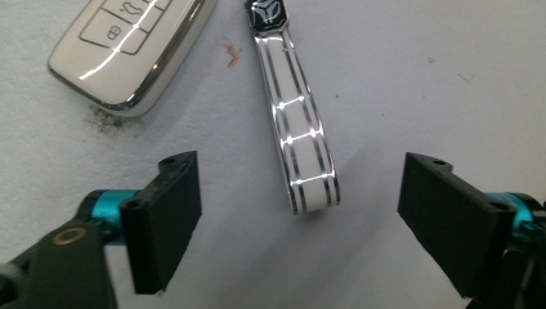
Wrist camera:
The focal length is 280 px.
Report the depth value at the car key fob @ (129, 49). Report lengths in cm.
The distance from the camera to the car key fob @ (129, 49) is 10.3cm.
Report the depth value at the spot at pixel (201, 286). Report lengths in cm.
The distance from the camera to the spot at pixel (201, 286) is 11.7cm.
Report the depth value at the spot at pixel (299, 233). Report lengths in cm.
The distance from the camera to the spot at pixel (299, 233) is 12.0cm.
